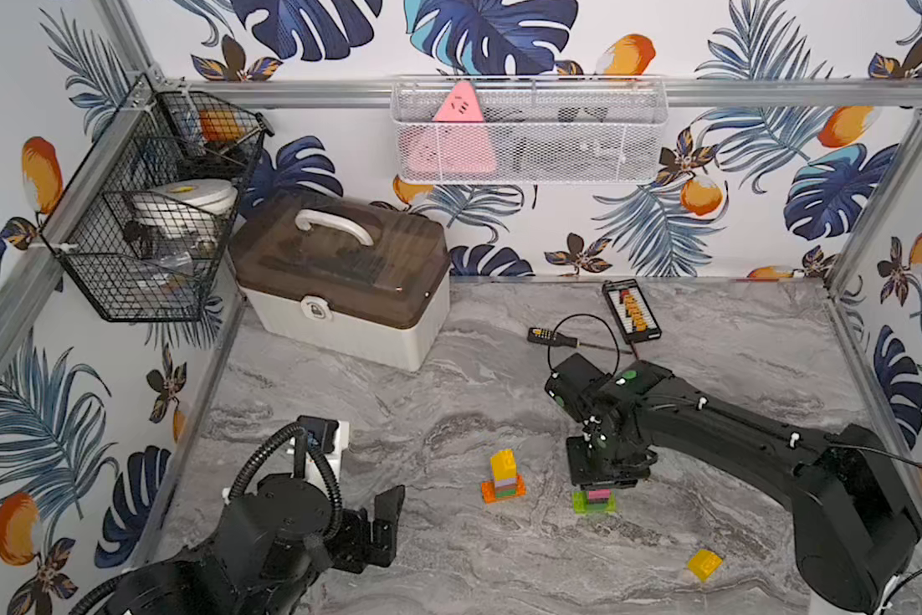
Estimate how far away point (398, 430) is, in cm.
102.2
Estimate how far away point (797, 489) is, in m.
0.49
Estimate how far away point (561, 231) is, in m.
1.19
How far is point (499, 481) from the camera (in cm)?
89.1
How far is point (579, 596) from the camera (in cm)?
85.8
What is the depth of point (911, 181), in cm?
105.8
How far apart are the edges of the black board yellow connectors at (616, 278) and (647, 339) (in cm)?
14.2
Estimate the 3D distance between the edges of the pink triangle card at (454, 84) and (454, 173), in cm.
12.6
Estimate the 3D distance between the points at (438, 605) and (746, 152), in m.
0.86
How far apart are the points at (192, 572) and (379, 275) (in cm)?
61.1
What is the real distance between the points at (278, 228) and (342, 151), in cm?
16.9
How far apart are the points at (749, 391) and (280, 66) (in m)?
0.91
